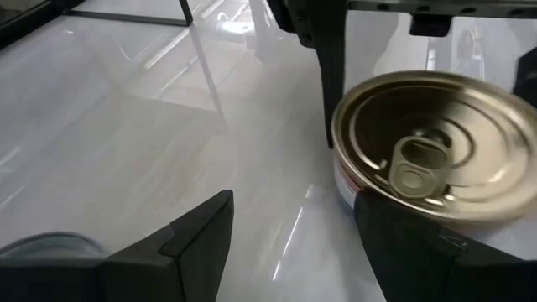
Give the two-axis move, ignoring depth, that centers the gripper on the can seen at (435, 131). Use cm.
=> Centering the claw on the can seen at (435, 131) means moving it 6.3 cm to the right and 2.4 cm up.
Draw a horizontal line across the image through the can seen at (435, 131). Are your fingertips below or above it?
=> The fingertips appear below the can seen at (435, 131) in the image.
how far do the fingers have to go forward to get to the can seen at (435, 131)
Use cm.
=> The gripper's remaining advance to be level with the can seen at (435, 131) is 2.0 cm.
